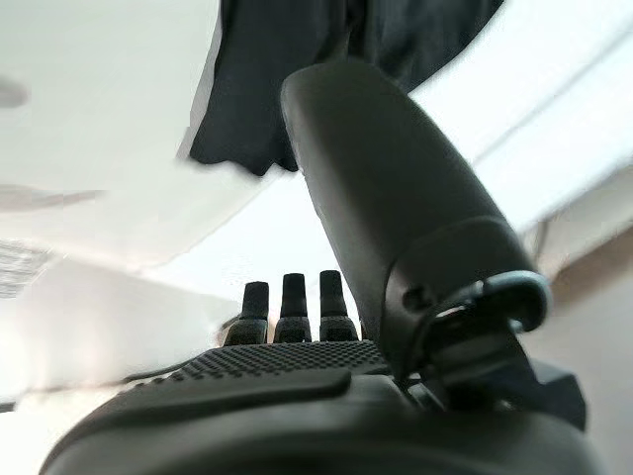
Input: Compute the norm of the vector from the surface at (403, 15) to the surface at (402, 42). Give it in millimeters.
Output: 31 mm.
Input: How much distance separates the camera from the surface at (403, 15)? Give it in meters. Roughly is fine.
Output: 0.35 m.
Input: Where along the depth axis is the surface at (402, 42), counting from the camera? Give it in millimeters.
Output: 376 mm.
